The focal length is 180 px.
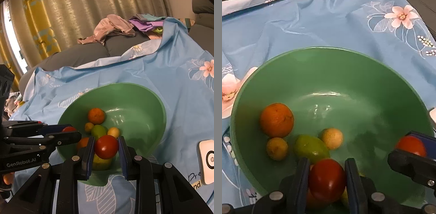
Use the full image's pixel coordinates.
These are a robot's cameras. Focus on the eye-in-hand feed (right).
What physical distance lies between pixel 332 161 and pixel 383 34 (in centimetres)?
49.4

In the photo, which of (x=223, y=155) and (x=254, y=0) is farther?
(x=254, y=0)

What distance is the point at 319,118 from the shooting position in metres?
0.237

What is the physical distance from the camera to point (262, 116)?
191 mm

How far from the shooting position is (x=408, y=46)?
1.527ft

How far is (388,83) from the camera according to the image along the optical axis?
0.222m

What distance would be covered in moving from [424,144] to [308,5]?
48.0 cm

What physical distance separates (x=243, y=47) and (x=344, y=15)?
0.354 m

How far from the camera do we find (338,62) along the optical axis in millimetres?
235

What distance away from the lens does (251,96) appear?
17.2 cm

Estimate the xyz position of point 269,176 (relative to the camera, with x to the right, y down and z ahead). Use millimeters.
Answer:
(-62, 70, 162)

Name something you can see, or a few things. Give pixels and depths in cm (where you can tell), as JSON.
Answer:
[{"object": "tomato", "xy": [327, 180], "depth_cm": 10.0}, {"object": "green bowl", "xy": [329, 66], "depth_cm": 23.7}, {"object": "yellow fruit", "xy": [345, 194]}, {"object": "orange fruit", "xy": [313, 201]}]

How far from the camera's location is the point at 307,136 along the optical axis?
0.624 ft

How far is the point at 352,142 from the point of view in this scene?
8.83 inches

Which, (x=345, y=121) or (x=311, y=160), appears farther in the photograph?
(x=345, y=121)

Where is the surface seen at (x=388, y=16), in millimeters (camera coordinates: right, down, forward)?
(198, -308, 508)

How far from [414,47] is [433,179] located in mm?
474

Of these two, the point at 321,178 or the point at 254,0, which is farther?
the point at 254,0
